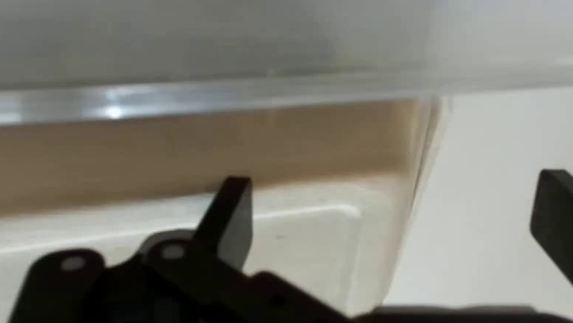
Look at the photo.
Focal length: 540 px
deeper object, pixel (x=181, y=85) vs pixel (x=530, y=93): Pixel (x=530, y=93).
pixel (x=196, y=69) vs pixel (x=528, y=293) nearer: Pixel (x=196, y=69).
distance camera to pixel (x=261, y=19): 7.4 in.
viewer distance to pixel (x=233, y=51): 7.7 in.
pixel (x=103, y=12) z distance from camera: 6.7 in.
